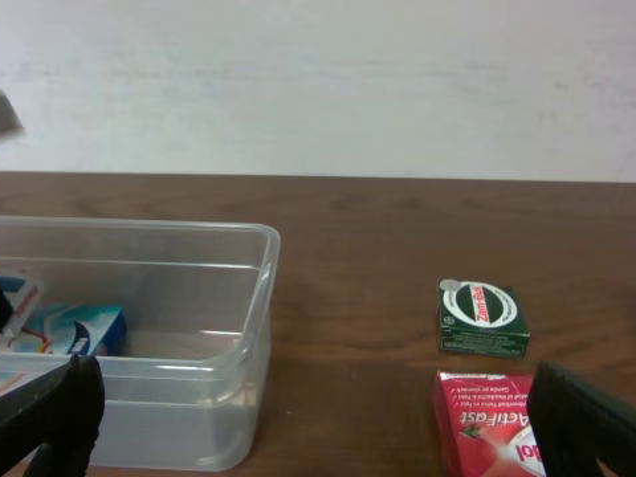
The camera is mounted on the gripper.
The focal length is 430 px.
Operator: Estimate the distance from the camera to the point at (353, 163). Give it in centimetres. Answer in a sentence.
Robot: From the lens, the point at (353, 163) is about 59.5 centimetres away.
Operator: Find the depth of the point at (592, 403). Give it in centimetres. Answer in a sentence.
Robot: The estimated depth of the point at (592, 403) from the camera is 7.5 centimetres.
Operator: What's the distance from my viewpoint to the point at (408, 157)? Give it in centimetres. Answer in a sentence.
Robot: The image puts the point at (408, 157) at a depth of 58.7 centimetres.
